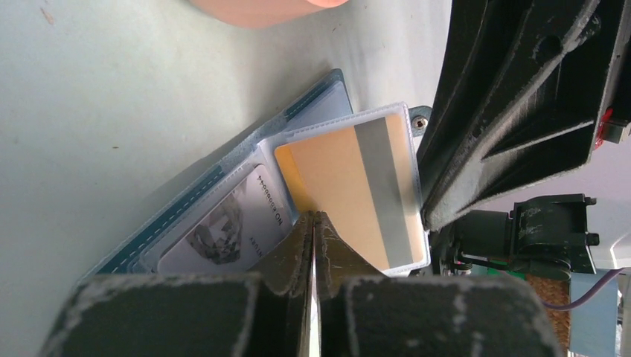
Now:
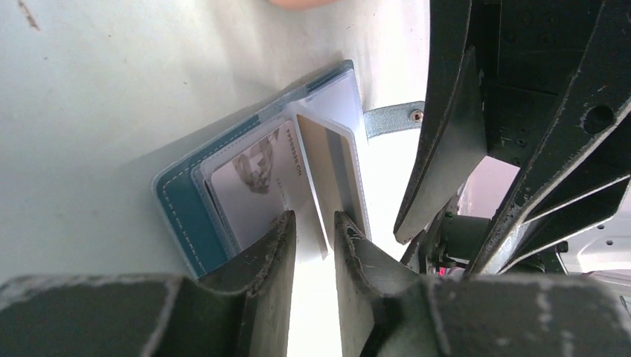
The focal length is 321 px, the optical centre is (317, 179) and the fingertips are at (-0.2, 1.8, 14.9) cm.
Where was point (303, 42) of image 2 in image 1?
[276, 58]
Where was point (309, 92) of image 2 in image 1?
[288, 120]
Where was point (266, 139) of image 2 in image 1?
[231, 196]
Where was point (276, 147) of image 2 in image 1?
[245, 202]
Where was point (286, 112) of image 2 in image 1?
[257, 153]
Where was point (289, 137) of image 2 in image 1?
[261, 184]
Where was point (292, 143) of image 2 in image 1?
[267, 191]
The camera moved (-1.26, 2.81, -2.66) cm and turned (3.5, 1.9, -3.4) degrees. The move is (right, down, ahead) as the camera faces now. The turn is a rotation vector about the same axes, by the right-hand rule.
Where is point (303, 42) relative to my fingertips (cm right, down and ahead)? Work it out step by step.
In image 1: (276, 58)
Lens distortion: small
With the camera's turn undone = (276, 58) rotated by (-3.5, -1.9, 3.4) degrees = (273, 77)
Shift in y = 77 − 42 = 35 px
Pixels from centre = 77 − 179 = -102 px
Depth = (focal length × move down − pixels from centre × move ahead) / shift = (321 × 2.81 − (-102) × (-2.66)) / 35 = (902.01 − 271.32) / 35 = 630.69 / 35 = 18.0 cm
Right of the camera = (x − centre x) × depth / focal length = (303 − 317) × 18.0 / 321 = -0.8 cm
Down from the camera = (y − centre y) × depth / focal length = (42 − 179) × 18.0 / 321 = -7.7 cm
Offset = (right, down, depth) − fingertips = (-0.8, -7.7, 18.0) − (-0.2, 1.8, 14.9) = (-0.6, -9.5, 3.1) cm
Between the fingers? no
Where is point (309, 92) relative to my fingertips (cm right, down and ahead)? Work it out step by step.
In image 1: (288, 120)
Lens distortion: small
With the camera's turn undone = (288, 120) rotated by (-3.5, -1.9, 3.4) degrees = (281, 138)
Shift in y = 138 − 92 = 46 px
Pixels from centre = 138 − 179 = -41 px
Depth = (focal length × move down − pixels from centre × move ahead) / shift = (321 × 2.81 − (-41) × (-2.66)) / 46 = (902.01 − 109.06) / 46 = 792.95 / 46 = 17.2 cm
Right of the camera = (x − centre x) × depth / focal length = (309 − 317) × 17.2 / 321 = -0.4 cm
Down from the camera = (y − centre y) × depth / focal length = (92 − 179) × 17.2 / 321 = -4.7 cm
Offset = (right, down, depth) − fingertips = (-0.4, -4.7, 17.2) − (-0.2, 1.8, 14.9) = (-0.2, -6.5, 2.3) cm
Between the fingers? no
